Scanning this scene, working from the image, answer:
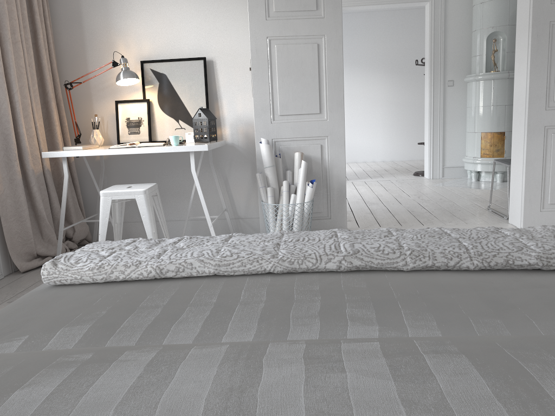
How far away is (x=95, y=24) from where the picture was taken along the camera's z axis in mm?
3602

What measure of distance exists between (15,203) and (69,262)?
2267 mm

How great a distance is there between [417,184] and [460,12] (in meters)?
2.31

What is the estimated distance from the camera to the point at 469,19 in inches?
245

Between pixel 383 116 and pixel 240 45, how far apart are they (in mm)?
6143

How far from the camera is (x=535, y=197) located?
3.55 metres

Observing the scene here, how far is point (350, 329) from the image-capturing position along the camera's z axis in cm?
83

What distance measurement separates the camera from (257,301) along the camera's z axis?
0.96 metres

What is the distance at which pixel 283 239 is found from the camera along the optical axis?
1.24 meters

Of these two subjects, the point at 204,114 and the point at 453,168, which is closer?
the point at 204,114

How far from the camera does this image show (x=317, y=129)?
3546 mm

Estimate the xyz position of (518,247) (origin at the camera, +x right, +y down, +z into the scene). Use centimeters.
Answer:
(55, 9, 110)

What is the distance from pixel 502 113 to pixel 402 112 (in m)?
3.44

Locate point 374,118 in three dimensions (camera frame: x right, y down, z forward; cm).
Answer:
(186, -169, 924)

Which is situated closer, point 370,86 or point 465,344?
point 465,344

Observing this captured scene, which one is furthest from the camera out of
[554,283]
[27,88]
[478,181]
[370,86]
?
[370,86]

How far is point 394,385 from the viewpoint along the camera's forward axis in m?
0.53

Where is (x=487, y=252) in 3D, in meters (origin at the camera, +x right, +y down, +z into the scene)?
(0.48, 0.10, 1.09)

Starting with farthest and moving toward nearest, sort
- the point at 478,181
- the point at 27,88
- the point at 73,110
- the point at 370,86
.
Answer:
the point at 370,86 > the point at 478,181 > the point at 73,110 > the point at 27,88

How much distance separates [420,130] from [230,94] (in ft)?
21.1

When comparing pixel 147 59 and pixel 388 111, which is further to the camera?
pixel 388 111

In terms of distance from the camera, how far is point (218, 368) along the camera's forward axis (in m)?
0.60

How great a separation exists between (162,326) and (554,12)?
3582 millimetres
